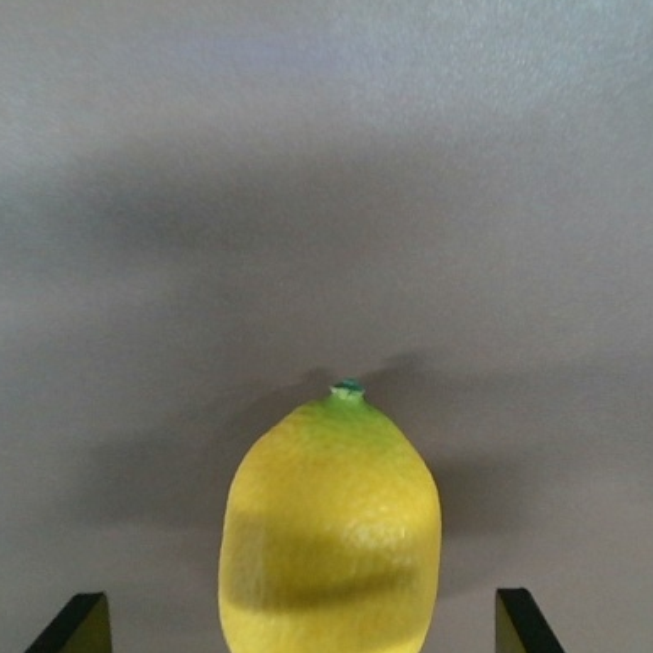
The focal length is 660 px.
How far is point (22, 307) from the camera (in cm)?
19.9
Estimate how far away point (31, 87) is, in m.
0.175
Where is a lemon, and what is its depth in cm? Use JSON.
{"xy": [330, 552], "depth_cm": 15.7}
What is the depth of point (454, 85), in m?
0.168
